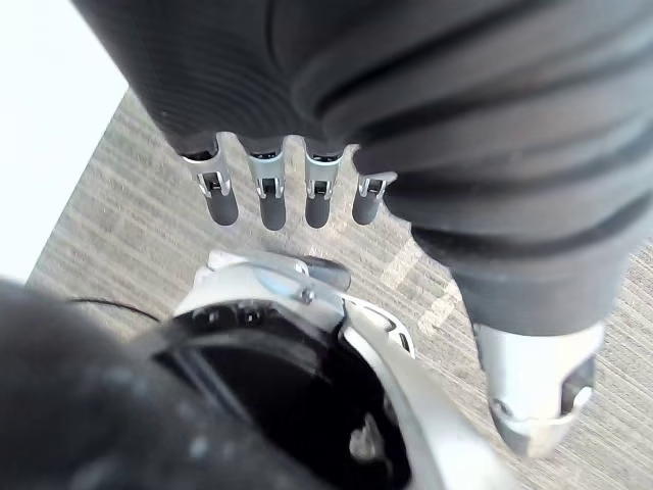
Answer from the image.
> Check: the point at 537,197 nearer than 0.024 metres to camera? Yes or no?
no
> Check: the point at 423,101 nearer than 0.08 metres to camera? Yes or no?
yes
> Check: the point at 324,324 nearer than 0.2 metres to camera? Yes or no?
yes
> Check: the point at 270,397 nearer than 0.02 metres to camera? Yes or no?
no
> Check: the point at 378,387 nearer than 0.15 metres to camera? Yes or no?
yes
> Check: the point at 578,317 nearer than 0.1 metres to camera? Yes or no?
yes
